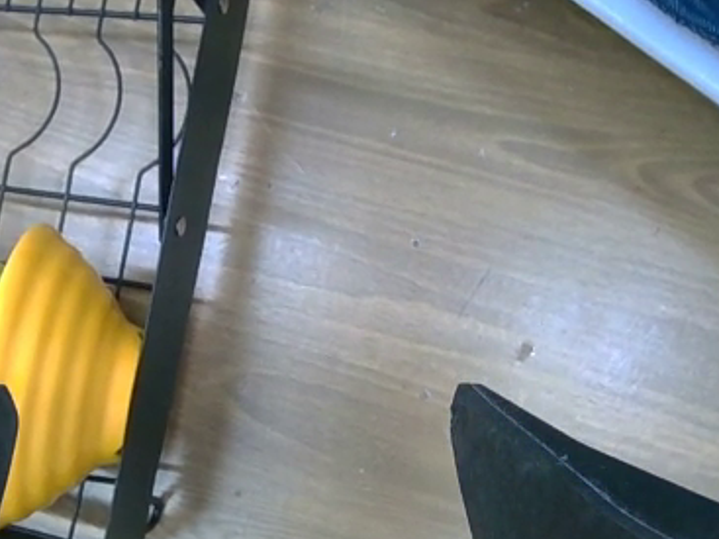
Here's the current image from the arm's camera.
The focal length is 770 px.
closest between the spot at pixel (533, 165) and the spot at pixel (680, 59) - The spot at pixel (680, 59).
the spot at pixel (439, 236) range from camera - 35.3 centimetres.
the spot at pixel (569, 351) z distance from camera - 34.1 centimetres.
the spot at pixel (643, 93) depth - 34.9 centimetres.
viewer distance to the spot at pixel (663, 351) - 33.7 centimetres.
distance from the spot at pixel (533, 165) to the spot at pixel (680, 59) - 11.1 centimetres.
range to the spot at pixel (390, 434) - 34.6 centimetres.
